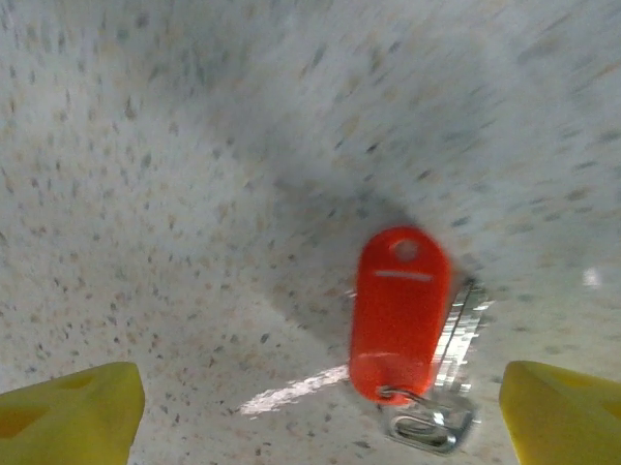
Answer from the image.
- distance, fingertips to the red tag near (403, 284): 3.0 cm
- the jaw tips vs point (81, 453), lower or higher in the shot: higher
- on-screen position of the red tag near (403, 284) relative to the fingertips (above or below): above
